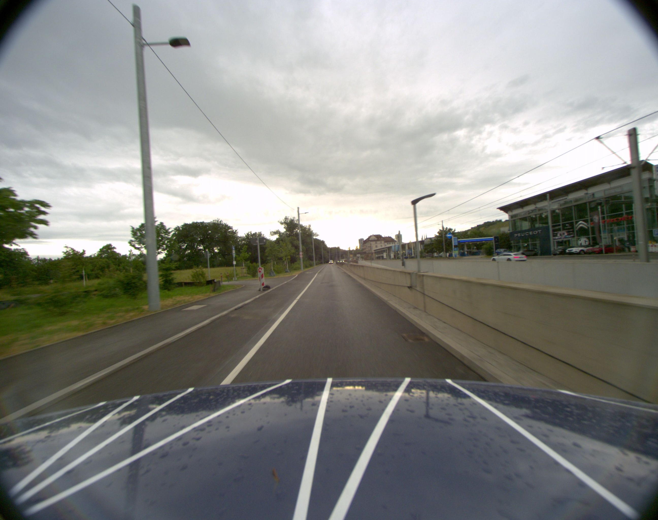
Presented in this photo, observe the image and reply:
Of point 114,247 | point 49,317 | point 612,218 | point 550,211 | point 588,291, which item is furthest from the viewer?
point 114,247

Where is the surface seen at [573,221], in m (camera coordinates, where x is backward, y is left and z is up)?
(-41.01, -43.19, 7.29)

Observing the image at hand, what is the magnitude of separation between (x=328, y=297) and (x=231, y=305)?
4.03 metres

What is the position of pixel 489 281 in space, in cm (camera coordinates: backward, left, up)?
(-1723, -1187, -141)

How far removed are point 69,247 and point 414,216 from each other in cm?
3712

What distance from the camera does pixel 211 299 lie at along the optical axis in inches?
431

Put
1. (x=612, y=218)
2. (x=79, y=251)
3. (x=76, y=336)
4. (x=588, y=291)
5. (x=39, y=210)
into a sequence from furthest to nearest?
(x=612, y=218)
(x=79, y=251)
(x=588, y=291)
(x=39, y=210)
(x=76, y=336)

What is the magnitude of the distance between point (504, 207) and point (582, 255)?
22024mm

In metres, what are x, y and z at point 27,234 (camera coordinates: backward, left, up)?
(-8.81, 11.53, 1.05)

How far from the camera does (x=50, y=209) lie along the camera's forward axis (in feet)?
31.6

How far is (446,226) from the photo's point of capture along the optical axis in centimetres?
7545

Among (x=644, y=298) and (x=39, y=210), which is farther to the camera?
(x=39, y=210)

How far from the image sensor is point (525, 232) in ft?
166

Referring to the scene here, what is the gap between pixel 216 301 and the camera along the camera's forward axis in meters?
10.2

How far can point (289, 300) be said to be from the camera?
1007 centimetres

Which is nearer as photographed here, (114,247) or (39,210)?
(39,210)

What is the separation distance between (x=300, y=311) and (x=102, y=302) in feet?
36.8

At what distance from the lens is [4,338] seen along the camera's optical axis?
19.4 feet

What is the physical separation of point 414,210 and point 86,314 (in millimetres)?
12028

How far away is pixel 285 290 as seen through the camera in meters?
13.8

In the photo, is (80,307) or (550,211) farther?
(550,211)

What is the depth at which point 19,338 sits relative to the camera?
599 centimetres

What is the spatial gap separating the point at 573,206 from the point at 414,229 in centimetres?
5404
